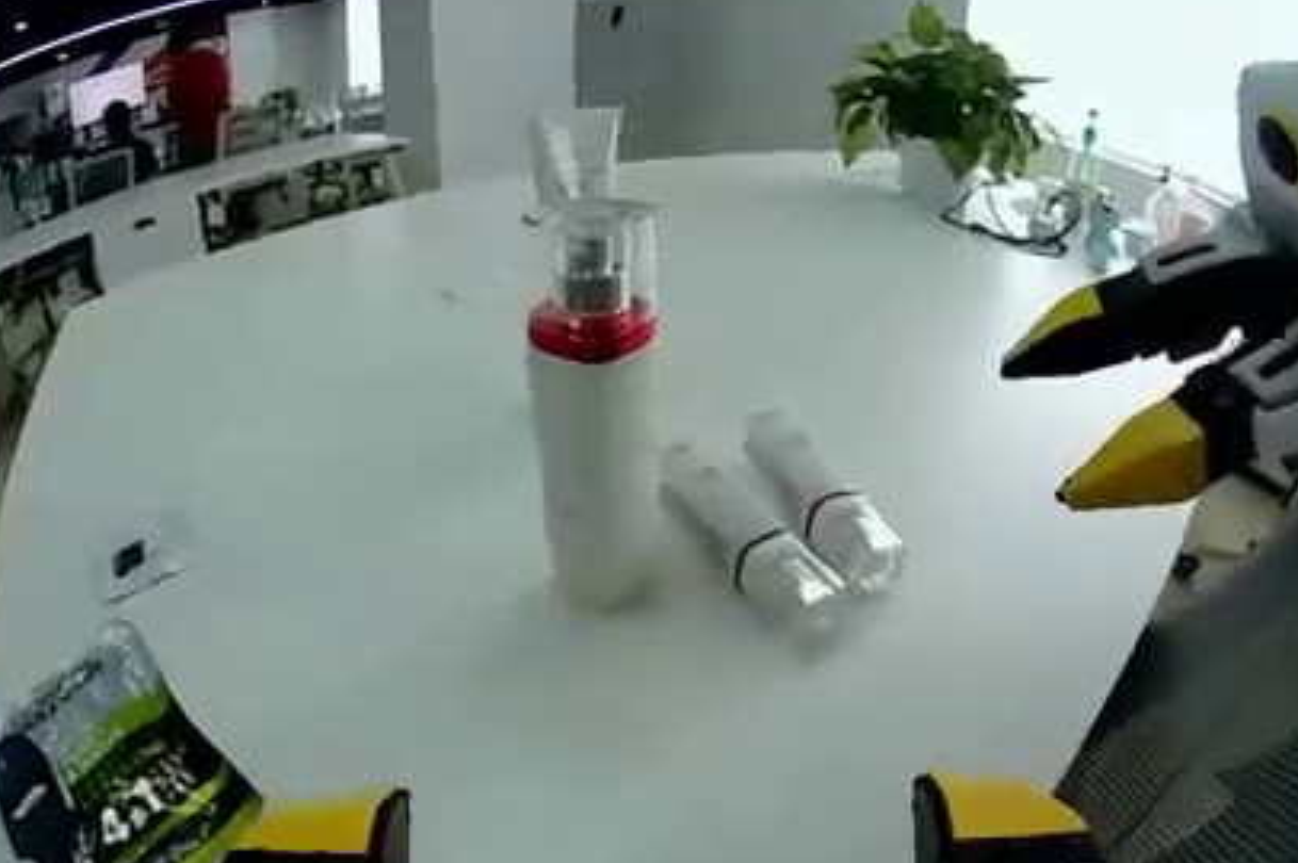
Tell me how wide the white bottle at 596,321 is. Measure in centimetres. 4.2 cm
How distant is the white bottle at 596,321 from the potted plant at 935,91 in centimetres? 102.6 cm
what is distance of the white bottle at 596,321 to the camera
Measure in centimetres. 21.9 cm
